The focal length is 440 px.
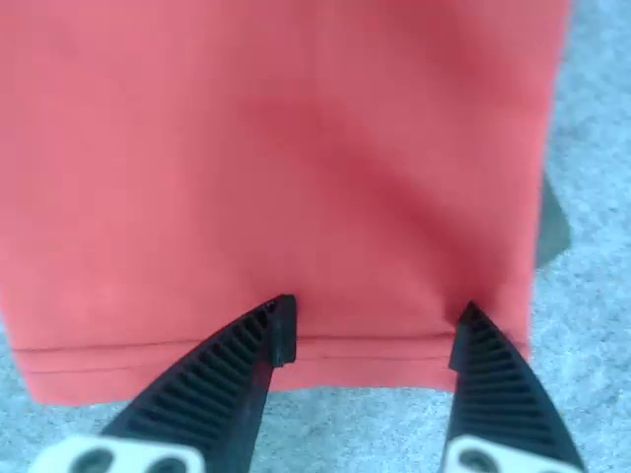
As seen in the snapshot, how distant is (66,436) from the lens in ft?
0.631

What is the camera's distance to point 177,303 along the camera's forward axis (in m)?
0.147

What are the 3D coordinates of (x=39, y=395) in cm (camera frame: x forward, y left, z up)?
(15.8, 10.1, -5.6)

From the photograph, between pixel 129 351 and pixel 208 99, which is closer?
pixel 208 99

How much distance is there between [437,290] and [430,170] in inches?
1.50

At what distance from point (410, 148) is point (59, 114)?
103 mm

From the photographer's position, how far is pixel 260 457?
0.193 m

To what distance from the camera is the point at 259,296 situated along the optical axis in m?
0.145

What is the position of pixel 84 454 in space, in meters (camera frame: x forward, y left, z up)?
(0.072, 0.039, -0.035)

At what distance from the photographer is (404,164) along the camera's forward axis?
0.129 m

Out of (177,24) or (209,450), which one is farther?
(177,24)

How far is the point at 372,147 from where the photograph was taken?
129 mm

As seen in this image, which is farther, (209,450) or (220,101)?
(220,101)

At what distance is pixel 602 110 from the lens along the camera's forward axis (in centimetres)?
14.2

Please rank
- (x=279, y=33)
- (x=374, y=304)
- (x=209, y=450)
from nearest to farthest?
(x=209, y=450) → (x=279, y=33) → (x=374, y=304)

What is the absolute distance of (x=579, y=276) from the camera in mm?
161

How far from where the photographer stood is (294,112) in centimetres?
12.9

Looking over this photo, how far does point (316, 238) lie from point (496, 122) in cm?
6.2

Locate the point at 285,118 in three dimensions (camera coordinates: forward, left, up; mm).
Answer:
(129, 11, 34)

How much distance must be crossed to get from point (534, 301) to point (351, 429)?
90 mm

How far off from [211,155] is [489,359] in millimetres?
94

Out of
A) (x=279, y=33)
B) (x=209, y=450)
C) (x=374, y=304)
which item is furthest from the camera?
(x=374, y=304)

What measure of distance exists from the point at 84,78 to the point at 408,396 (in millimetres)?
160
